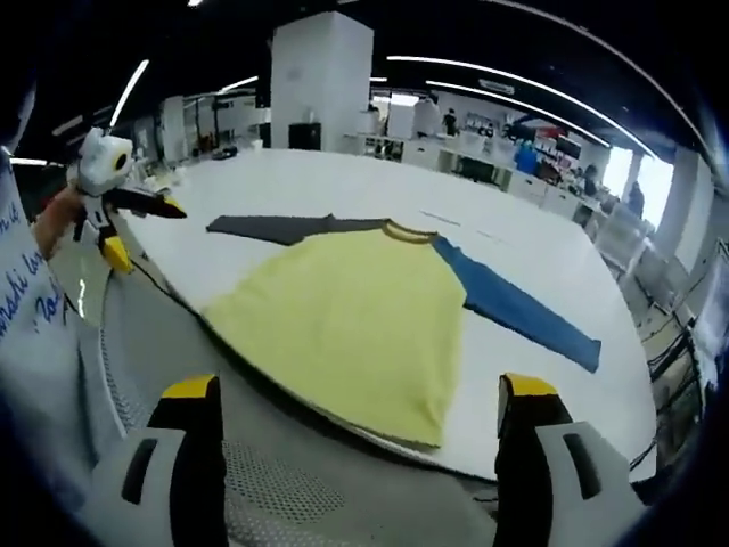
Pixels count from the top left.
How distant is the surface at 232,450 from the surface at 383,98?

Roughly 6.58 m

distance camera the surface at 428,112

Roughly 3.35 m

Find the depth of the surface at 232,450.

Roughly 0.18 m

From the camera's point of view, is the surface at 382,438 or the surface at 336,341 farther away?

The surface at 336,341

